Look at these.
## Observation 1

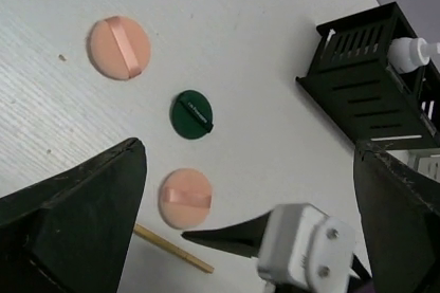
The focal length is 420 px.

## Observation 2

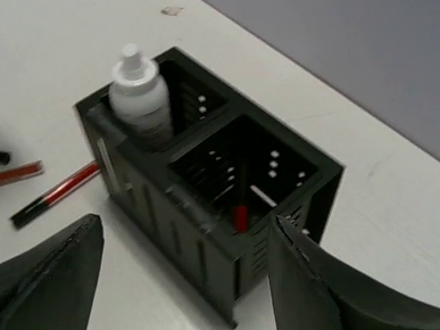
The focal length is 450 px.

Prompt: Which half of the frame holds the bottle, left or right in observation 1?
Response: Right.

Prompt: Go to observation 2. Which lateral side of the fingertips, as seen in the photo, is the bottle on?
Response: Left.

